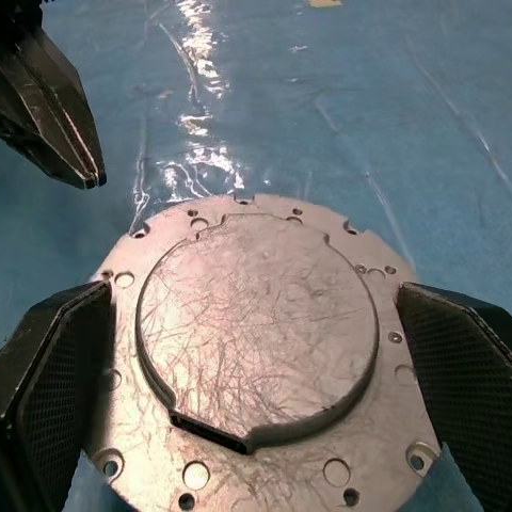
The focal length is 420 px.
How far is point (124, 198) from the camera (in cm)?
19.8
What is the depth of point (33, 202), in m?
0.203
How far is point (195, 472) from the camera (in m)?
0.073
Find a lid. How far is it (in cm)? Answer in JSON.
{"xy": [257, 351], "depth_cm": 8.5}
